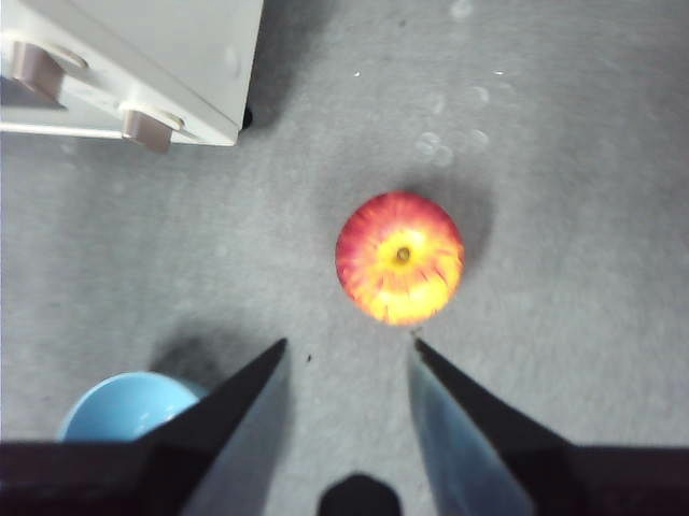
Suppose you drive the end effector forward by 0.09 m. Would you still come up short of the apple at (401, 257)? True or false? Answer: true
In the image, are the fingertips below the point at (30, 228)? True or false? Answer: true
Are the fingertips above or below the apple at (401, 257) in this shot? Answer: below
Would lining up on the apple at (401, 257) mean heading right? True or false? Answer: true
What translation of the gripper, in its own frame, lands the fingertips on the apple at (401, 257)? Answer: 0.026 m to the right, 0.022 m down, 0.127 m forward
